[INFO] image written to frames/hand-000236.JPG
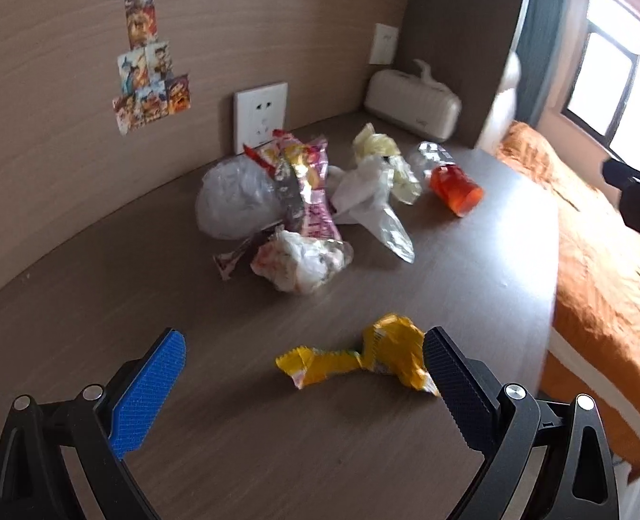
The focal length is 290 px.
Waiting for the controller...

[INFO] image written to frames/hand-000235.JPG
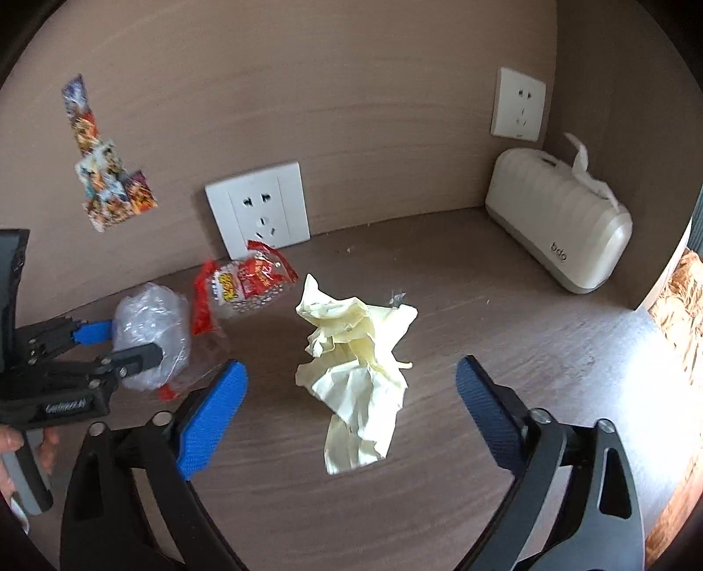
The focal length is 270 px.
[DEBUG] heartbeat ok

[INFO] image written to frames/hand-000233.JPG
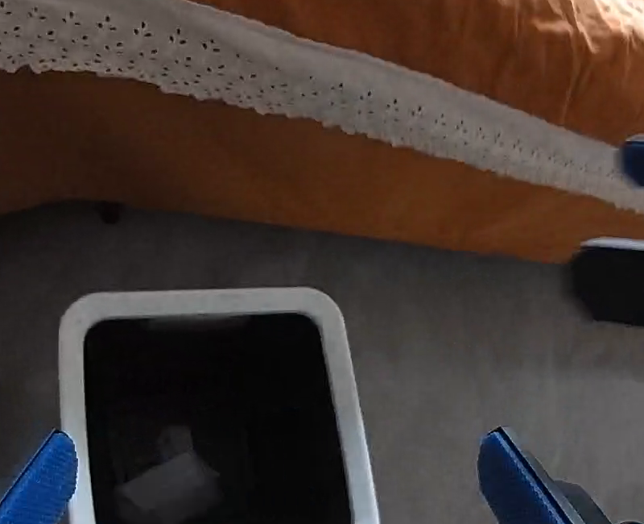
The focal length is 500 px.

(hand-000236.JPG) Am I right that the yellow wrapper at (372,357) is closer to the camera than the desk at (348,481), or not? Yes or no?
No.
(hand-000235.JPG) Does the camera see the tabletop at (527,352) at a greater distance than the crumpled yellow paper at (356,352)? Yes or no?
Yes.
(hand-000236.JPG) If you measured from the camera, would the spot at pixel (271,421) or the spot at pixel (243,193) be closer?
spot at pixel (271,421)
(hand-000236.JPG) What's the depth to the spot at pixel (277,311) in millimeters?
217
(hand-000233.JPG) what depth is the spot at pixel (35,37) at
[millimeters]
258
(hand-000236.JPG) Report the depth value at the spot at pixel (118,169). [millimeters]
235
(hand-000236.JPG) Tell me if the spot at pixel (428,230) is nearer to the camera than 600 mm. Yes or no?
Yes.
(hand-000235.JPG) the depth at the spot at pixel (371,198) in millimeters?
265
